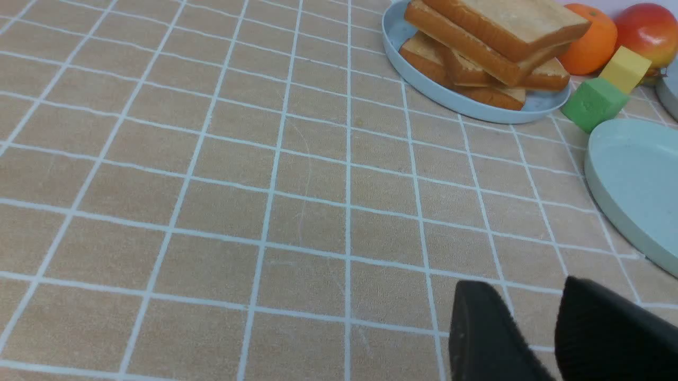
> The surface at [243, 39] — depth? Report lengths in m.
0.380
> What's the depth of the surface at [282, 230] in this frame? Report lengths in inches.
10.1
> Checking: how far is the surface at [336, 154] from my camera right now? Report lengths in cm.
31.1
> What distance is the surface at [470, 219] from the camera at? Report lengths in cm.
30.2
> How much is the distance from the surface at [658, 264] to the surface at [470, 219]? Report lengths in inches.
5.2
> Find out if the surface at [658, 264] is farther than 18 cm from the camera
yes
